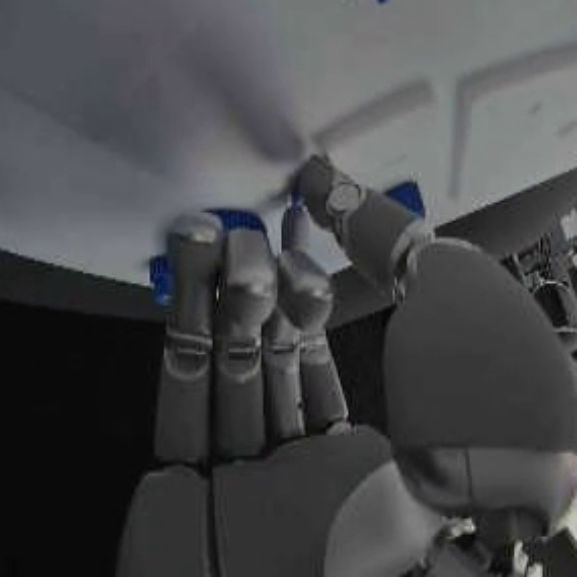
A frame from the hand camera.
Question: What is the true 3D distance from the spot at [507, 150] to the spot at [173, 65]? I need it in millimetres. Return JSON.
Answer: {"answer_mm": 181}

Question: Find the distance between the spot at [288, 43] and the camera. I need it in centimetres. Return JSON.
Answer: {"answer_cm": 7.3}

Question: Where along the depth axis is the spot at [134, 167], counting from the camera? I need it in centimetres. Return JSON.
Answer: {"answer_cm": 10.4}

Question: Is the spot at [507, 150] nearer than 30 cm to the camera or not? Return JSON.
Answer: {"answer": true}

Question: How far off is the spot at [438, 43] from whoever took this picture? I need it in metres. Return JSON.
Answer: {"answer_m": 0.073}

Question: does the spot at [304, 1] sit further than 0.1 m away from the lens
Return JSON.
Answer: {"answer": false}

